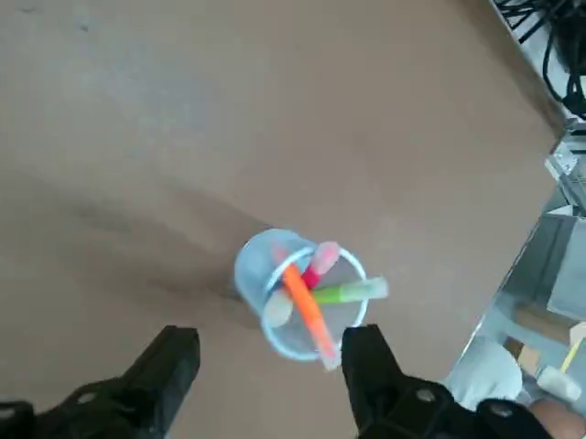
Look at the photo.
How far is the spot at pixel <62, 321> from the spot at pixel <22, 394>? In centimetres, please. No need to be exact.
about 6 centimetres
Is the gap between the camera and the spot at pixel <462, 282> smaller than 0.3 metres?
no
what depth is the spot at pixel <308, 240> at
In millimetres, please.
about 358 millimetres
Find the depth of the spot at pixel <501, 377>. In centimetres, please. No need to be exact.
about 55 centimetres
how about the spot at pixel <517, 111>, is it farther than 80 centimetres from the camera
no
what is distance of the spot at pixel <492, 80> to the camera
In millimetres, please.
about 422 millimetres
